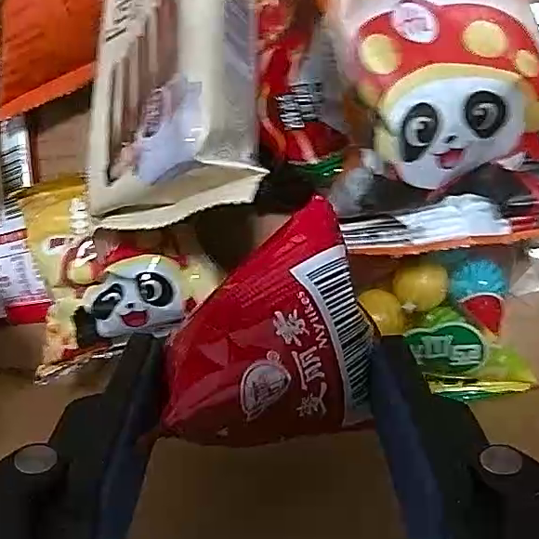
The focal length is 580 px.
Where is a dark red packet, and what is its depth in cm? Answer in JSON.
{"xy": [271, 358], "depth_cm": 10.3}
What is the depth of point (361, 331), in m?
0.109
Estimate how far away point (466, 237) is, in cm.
13.8
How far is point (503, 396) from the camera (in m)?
0.164
